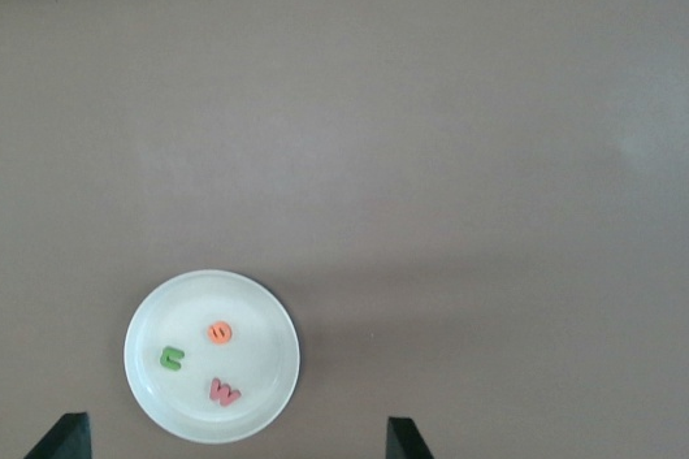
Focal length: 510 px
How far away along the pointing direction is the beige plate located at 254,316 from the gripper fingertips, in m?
0.407

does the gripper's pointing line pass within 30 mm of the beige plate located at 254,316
no

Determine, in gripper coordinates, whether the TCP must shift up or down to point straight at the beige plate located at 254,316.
down

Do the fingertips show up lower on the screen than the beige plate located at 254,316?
yes

